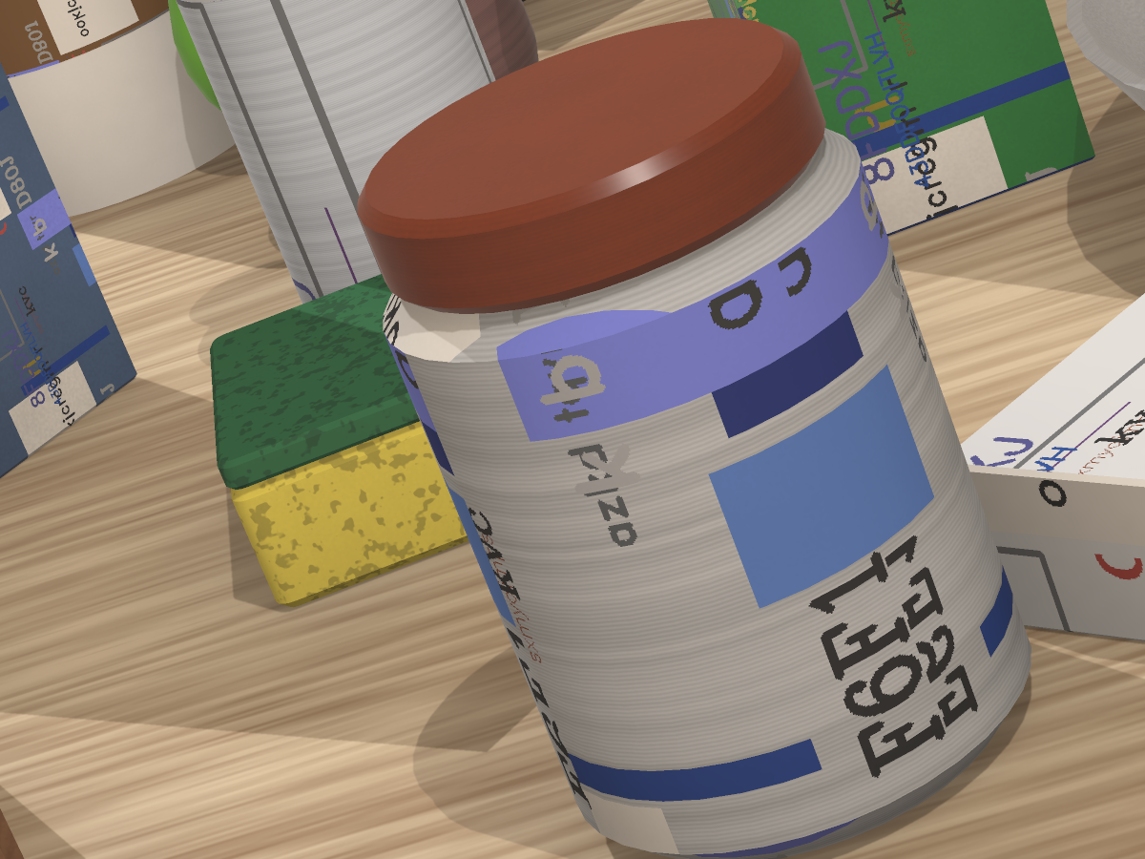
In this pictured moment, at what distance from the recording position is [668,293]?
0.521m

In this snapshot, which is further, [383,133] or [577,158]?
[383,133]

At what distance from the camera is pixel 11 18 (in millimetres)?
964

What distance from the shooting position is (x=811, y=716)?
544mm

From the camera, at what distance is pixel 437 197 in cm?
53.5

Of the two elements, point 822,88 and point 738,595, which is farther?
point 822,88

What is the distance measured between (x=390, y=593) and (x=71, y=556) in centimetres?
10.0

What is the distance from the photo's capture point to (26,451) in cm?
83.1

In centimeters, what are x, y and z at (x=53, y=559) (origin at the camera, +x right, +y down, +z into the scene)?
(-10.5, 2.6, 77.2)

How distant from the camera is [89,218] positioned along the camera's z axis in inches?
38.60

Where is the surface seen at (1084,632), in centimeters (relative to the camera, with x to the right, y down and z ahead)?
(7.9, 3.1, 58.8)

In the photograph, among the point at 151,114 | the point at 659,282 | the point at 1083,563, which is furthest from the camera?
the point at 151,114

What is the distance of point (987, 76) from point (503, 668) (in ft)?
0.594

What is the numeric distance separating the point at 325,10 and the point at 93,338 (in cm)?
13.2

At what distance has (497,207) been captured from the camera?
52.2cm

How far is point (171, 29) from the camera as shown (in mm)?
978

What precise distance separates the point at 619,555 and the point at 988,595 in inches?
2.39
